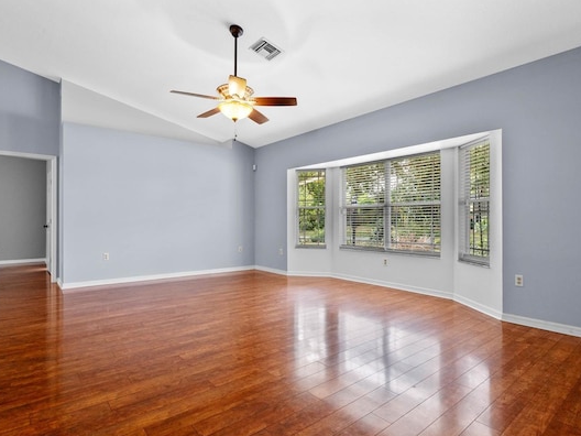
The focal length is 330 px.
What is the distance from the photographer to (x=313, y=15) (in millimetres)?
3058

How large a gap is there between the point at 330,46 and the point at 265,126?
2775 millimetres

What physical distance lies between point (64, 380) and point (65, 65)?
443cm

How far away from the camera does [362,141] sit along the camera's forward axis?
209 inches

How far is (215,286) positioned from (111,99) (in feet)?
11.7

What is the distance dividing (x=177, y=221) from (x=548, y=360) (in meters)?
5.74

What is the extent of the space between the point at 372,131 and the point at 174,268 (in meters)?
4.38

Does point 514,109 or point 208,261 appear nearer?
point 514,109

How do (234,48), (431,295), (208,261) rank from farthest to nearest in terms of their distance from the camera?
(208,261), (431,295), (234,48)

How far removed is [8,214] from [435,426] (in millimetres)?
9722

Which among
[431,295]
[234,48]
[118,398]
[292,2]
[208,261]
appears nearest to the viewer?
[118,398]

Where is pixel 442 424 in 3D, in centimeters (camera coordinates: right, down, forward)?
(82, 112, 178)

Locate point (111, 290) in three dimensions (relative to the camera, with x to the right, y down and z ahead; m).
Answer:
(-2.80, 1.13, 5.09)

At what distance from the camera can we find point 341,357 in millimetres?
2651

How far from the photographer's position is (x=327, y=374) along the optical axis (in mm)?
2343

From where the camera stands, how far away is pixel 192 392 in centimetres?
209

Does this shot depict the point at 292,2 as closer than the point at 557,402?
No

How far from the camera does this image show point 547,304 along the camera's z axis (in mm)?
3379

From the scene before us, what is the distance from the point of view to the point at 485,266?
3967 millimetres

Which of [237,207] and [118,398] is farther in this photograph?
[237,207]

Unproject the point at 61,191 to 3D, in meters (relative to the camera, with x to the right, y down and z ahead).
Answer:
(-3.72, -0.44, 5.27)

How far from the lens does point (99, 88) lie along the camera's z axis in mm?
5192

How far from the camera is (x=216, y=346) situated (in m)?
2.87
